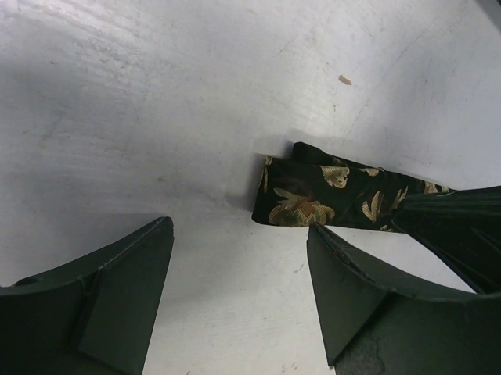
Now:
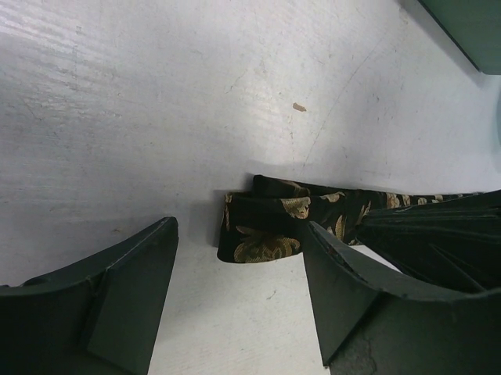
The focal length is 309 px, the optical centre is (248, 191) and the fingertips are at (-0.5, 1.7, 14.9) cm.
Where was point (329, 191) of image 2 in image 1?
[367, 167]
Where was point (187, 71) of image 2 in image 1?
[240, 30]
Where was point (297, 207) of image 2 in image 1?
[336, 175]
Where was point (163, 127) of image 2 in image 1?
[213, 83]
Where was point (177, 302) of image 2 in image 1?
[209, 260]
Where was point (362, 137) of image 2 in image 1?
[405, 120]
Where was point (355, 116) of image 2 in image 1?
[401, 96]
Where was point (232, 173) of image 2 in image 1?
[274, 138]
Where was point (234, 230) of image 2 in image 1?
[271, 192]
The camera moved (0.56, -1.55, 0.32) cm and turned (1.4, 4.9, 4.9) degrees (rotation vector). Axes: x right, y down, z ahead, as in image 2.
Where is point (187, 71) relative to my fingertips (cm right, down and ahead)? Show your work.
Same point in image 1: (240, 30)
Lens distortion: small
Without the rotation = (240, 30) rotated by (-1.4, -4.9, -4.9) degrees = (200, 41)
Parallax in y = 41 − 71 = -30 px
Pixels from centre = 41 − 191 = -150 px
Depth = (focal length × move down − pixels from centre × move ahead) / parallax = (309 × (-1.55) − (-150) × 0.32) / (-30) = (-478.95 − (-48)) / (-30) = -430.95 / (-30) = 14.4 cm
Right of the camera = (x − centre x) × depth / focal length = (187 − 248) × 14.4 / 309 = -2.8 cm
Down from the camera = (y − centre y) × depth / focal length = (71 − 191) × 14.4 / 309 = -5.6 cm
Offset = (right, down, depth) − fingertips = (-2.8, -5.6, 14.4) − (-0.5, 1.7, 14.9) = (-2.3, -7.3, -0.5) cm
Is that point where the fingertips would close? no
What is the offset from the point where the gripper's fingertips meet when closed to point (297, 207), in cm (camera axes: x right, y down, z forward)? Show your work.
Same point in image 1: (336, 175)
Lens distortion: small
Without the rotation = (336, 175) rotated by (-1.4, -4.9, -4.9) degrees = (307, 177)
Parallax in y = 177 − 207 = -30 px
Pixels from centre = 177 − 191 = -14 px
Depth = (focal length × move down − pixels from centre × move ahead) / parallax = (309 × (-1.55) − (-14) × 0.32) / (-30) = (-478.95 − (-4.48)) / (-30) = -474.47 / (-30) = 15.8 cm
Right of the camera = (x − centre x) × depth / focal length = (297 − 248) × 15.8 / 309 = 2.5 cm
Down from the camera = (y − centre y) × depth / focal length = (207 − 191) × 15.8 / 309 = 0.8 cm
Offset = (right, down, depth) − fingertips = (2.5, 0.8, 15.8) − (-0.5, 1.7, 14.9) = (3.0, -0.9, 0.9) cm
Is that point where the fingertips would close? maybe
